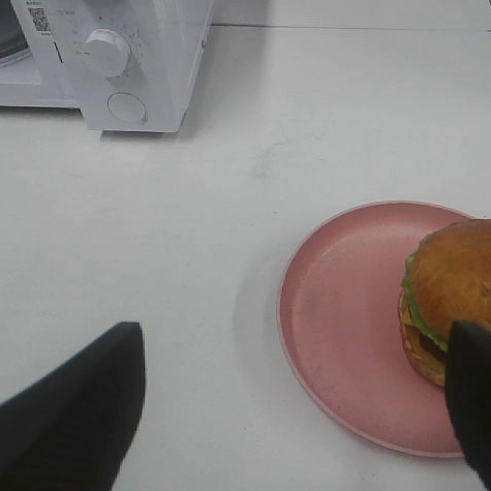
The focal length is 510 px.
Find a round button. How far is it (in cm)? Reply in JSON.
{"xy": [125, 105], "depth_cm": 49.4}
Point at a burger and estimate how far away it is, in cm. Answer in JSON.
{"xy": [490, 273], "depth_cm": 29.1}
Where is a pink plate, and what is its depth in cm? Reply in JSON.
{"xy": [339, 325], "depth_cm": 38.2}
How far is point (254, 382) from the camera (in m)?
0.360
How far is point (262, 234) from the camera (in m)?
0.449
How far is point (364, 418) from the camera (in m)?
0.337
